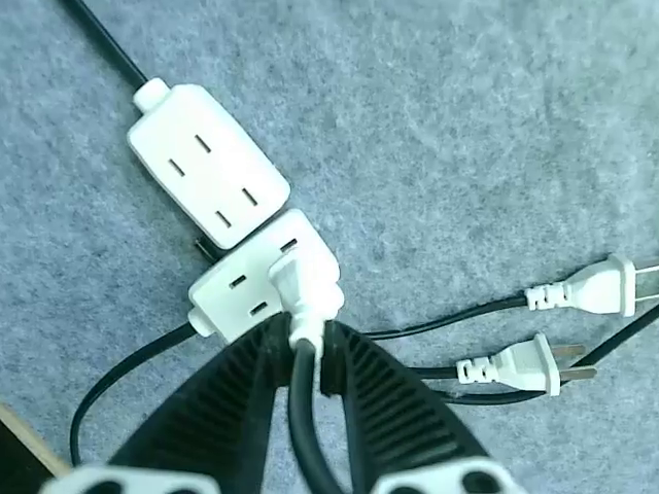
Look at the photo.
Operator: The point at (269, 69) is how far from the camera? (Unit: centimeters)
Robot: approximately 15.7 centimeters
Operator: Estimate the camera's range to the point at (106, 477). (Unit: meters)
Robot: approximately 0.072 meters
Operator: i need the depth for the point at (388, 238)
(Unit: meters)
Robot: approximately 0.180 meters
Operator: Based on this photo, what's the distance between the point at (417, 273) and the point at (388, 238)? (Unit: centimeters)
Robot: approximately 1.9 centimeters
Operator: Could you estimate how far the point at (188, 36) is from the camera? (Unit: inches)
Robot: approximately 6.0 inches
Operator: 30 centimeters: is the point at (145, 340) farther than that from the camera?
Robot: no
